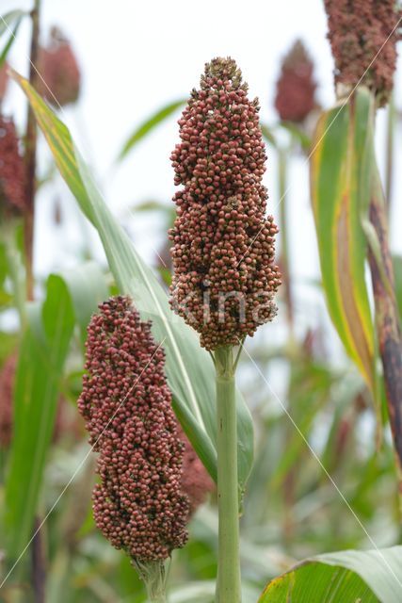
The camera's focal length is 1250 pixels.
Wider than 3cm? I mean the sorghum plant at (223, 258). Yes
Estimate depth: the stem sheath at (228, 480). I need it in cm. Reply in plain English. The z-distance from the camera to the stem sheath at (228, 480) is 83.6cm.
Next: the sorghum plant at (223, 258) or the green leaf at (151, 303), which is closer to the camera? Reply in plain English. Out of the sorghum plant at (223, 258) and the green leaf at (151, 303), closest to the camera is the sorghum plant.
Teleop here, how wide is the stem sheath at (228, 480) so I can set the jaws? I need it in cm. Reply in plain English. The width of the stem sheath at (228, 480) is 1.3cm.
